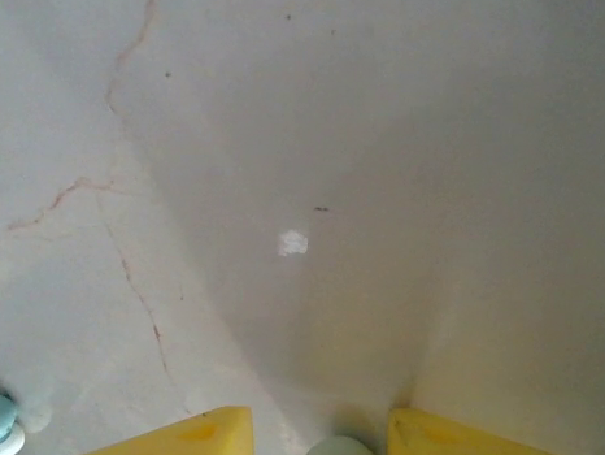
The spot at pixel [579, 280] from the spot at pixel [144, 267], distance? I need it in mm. The real-world distance between the spot at pixel [579, 280] and the spot at pixel [144, 267] is approximately 77 mm.
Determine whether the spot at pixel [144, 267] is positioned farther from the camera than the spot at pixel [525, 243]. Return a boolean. True
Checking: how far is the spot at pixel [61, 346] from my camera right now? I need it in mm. The depth of the spot at pixel [61, 346] is 135 mm.
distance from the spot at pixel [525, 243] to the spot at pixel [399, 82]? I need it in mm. In the real scene, the spot at pixel [525, 243] and the spot at pixel [399, 82] are separated by 25 mm, point to point.
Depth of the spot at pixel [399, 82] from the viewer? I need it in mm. The photo places the spot at pixel [399, 82] at a depth of 62 mm.
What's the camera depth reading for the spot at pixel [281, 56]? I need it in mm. Along the camera's viewing axis, the spot at pixel [281, 56] is 68 mm out.
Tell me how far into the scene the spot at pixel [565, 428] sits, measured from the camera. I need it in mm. The camera sees the spot at pixel [565, 428] at a depth of 73 mm.
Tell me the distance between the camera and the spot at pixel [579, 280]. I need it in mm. The spot at pixel [579, 280] has a depth from the camera of 62 mm.
